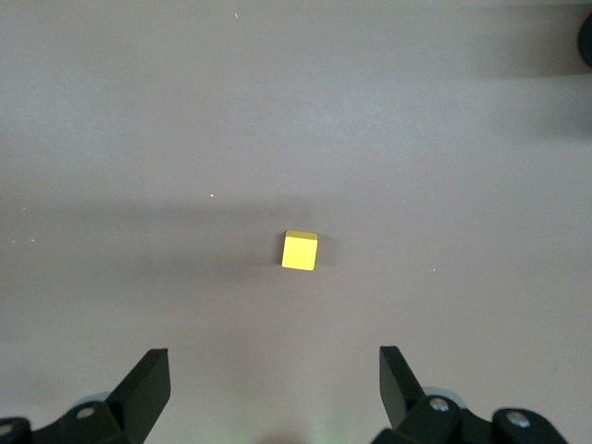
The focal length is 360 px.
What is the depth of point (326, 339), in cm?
62.8
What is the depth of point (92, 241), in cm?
59.8
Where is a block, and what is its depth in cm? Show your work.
Position in the image: (301, 251)
Edges: (283, 248), (316, 252)
Apparent size = √((316 - 283)² + (252 - 248)²) = 33 px
True size ≈ 5.0 cm
Depth = focal length · true size / apparent size = 360 · 5.0 / 33 = 54.5 cm
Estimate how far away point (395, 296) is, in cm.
61.1
